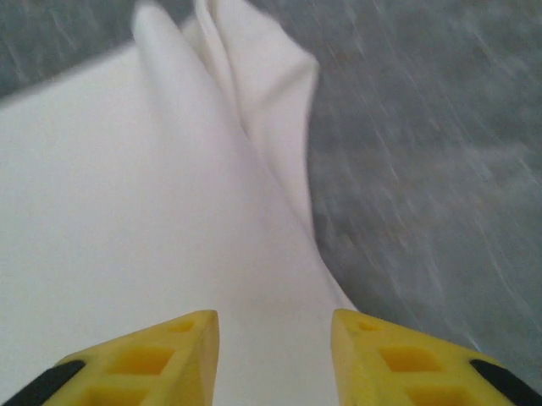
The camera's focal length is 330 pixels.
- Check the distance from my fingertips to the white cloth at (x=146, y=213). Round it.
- 10 cm.
